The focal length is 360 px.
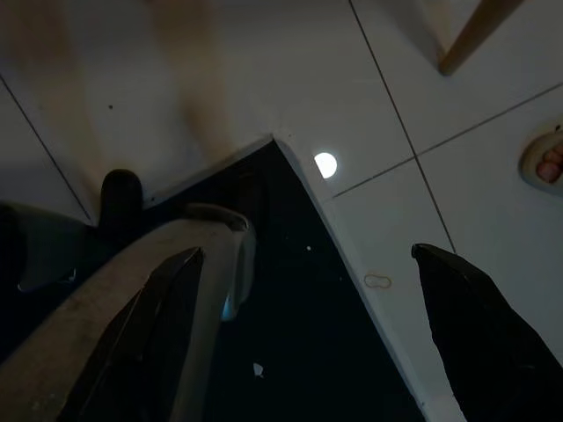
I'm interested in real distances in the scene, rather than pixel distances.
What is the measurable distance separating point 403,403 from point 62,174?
73.9 centimetres

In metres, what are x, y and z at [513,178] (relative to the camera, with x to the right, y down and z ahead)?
(0.407, -0.051, 0.623)

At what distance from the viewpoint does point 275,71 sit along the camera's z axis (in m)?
0.60

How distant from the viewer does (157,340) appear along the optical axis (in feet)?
0.25

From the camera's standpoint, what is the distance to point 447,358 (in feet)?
0.30

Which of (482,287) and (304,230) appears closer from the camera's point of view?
(482,287)

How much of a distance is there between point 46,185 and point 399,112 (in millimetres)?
616

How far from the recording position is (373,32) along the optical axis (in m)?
0.60

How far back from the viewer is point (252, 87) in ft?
1.96

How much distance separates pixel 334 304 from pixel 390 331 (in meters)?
0.11

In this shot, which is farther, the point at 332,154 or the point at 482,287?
the point at 332,154

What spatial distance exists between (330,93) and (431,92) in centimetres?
17.4

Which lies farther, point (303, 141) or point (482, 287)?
point (303, 141)

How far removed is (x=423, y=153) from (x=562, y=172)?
0.23 meters

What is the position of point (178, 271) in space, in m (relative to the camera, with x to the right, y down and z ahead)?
(-0.027, 0.017, 0.094)

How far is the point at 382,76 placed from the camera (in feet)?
1.99

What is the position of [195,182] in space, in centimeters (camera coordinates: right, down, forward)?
(-14.8, -4.2, 61.6)

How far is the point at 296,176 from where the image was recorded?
619 millimetres

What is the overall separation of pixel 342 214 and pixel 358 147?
12.0cm

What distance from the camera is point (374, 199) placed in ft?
2.04

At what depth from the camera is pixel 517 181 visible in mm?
623
